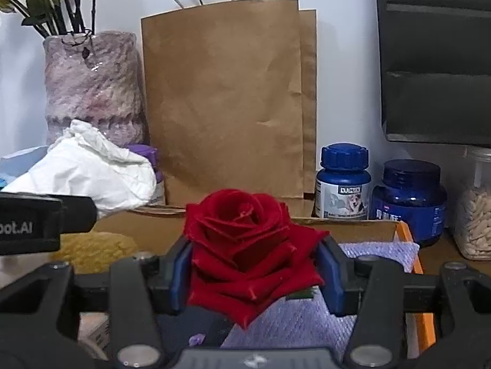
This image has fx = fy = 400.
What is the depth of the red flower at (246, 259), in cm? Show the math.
Real size ≈ 3.8 cm
Edge pixels: (193, 253), (314, 267)
Size in pixels = √((314 − 193)² + (267 − 253)²) = 122 px
Depth = focal length × real size ÷ size in pixels = 400 × 3.8 ÷ 122 = 12.5 cm
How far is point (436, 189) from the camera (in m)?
0.395
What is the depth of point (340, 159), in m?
0.421
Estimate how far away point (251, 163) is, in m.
0.423
